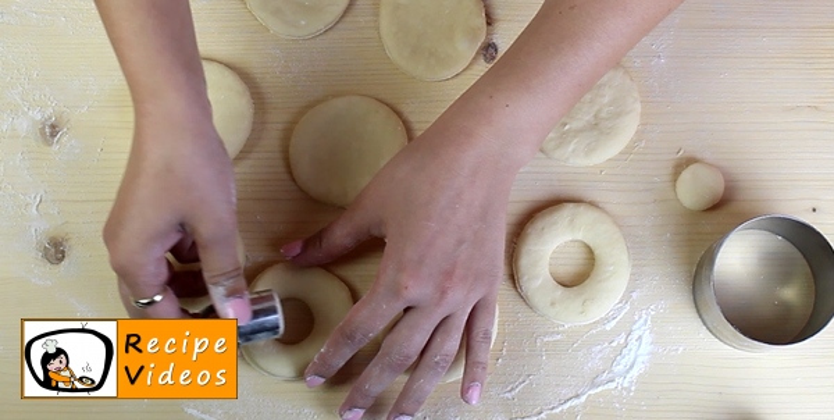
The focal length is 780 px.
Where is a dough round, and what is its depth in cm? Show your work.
Position in the image: (599, 277)
Edges: (566, 203), (577, 323)
Size in pixels = √((577 - 566)² + (323 - 203)²) = 121 px
True size ≈ 7.9 cm
Depth = focal length × true size / size in pixels = 780 × 7.9 / 121 = 50.9 cm
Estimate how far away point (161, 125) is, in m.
0.39
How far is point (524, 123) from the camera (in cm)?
44.3
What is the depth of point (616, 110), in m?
0.52
